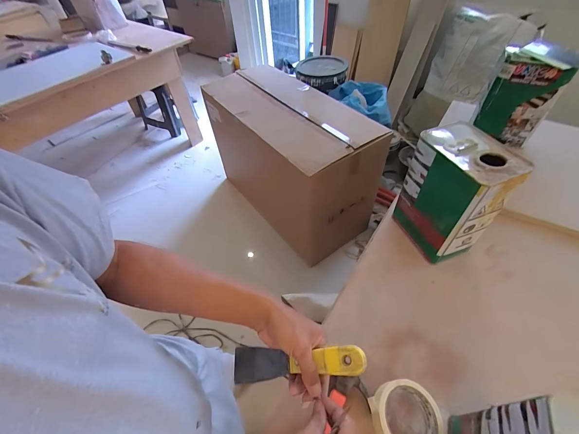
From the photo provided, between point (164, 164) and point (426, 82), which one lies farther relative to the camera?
point (164, 164)

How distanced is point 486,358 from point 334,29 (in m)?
2.20

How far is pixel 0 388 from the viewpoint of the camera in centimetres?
15.0

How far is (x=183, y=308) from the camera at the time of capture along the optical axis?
0.38 metres

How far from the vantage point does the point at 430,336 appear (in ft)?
1.61

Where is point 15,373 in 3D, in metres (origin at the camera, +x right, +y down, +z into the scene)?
(-0.154, 0.088, 0.156)

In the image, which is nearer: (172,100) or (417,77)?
(417,77)

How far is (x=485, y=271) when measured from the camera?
555 mm

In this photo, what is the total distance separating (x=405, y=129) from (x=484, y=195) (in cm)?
157.6

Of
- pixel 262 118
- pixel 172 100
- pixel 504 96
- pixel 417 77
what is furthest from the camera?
pixel 172 100

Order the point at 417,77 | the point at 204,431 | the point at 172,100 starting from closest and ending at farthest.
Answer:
1. the point at 204,431
2. the point at 417,77
3. the point at 172,100

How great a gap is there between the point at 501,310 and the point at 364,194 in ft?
2.59

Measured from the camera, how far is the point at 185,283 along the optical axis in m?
0.38

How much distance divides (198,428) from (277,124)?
3.726 ft

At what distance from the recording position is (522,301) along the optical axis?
20.29 inches

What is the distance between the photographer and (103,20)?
5.296 ft

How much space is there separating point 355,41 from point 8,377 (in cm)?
228.2

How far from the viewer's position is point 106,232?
33.1 centimetres

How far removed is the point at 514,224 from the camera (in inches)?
24.38

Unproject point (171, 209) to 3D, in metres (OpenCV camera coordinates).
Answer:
(-0.811, -0.052, 1.910)

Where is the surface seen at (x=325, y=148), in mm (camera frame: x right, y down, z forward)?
(148, -278, 1131)

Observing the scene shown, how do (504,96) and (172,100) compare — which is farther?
(172,100)

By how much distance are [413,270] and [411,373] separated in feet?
0.64
